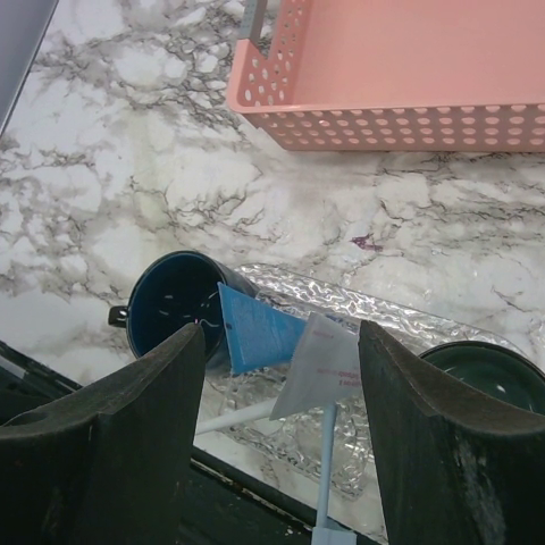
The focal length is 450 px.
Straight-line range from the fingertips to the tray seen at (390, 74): 31.8 centimetres.
